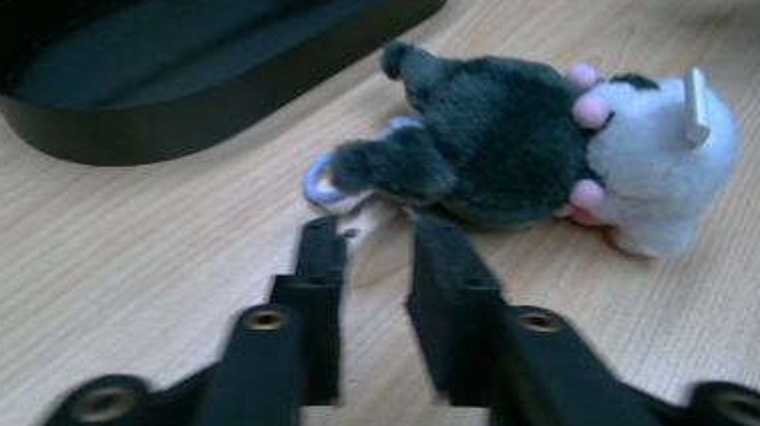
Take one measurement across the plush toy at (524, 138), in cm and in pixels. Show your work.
Actual span ≈ 5.9 cm
Endpoints: (511, 225), (536, 63)
Apparent span = √((536 − 511)² + (225 − 63)²) = 164 px
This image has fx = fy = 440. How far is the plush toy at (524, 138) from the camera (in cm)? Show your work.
Depth = focal length × actual span / apparent span = 440 × 5.9 / 164 = 15.8 cm
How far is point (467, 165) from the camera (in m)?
0.146
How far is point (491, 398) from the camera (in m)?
0.076
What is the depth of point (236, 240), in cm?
16.8
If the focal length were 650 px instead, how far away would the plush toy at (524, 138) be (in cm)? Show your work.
Depth = focal length × actual span / apparent span = 650 × 5.9 / 164 = 23.4 cm
